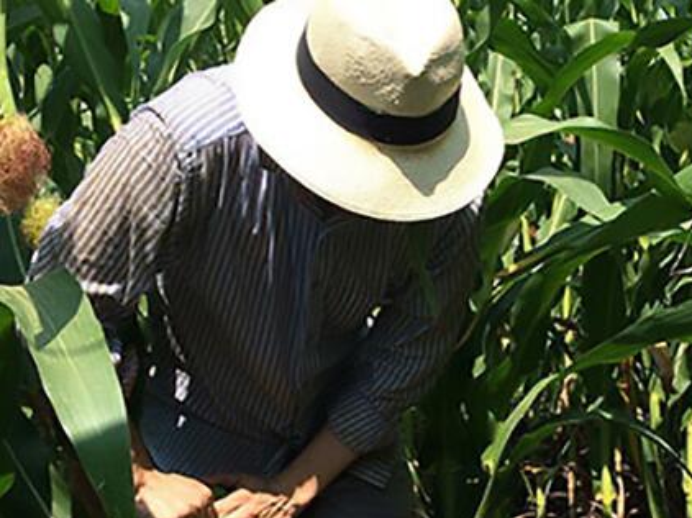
**Depth to the striped shirt at [258, 289], please.**
3.94 metres

**Depth to the black hat band, please.**
3.64 metres

**Depth to the green corn leaf at [600, 136], please.**
3.95 metres

